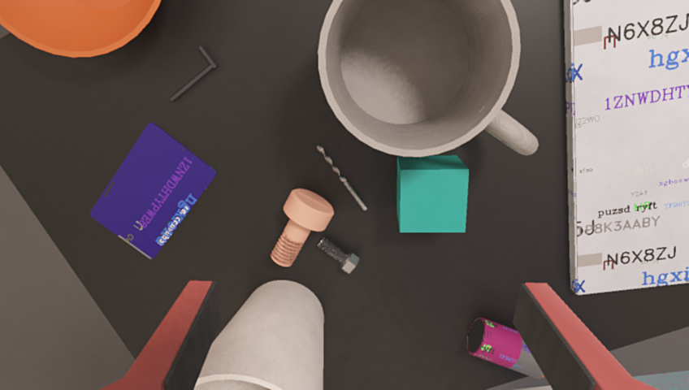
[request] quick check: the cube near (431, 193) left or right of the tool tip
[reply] The cube near (431, 193)? right.
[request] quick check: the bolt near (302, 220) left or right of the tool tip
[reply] The bolt near (302, 220)? left.
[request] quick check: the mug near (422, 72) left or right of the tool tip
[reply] The mug near (422, 72)? right.
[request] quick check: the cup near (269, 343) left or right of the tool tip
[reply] The cup near (269, 343)? left.
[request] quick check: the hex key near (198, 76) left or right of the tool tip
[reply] The hex key near (198, 76)? left.
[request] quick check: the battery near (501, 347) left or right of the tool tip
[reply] The battery near (501, 347)? right.
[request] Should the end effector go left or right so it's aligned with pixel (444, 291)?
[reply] Pixel (444, 291)? right.
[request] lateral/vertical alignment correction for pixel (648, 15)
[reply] You'd go 6.3 in right and 3.2 in up.
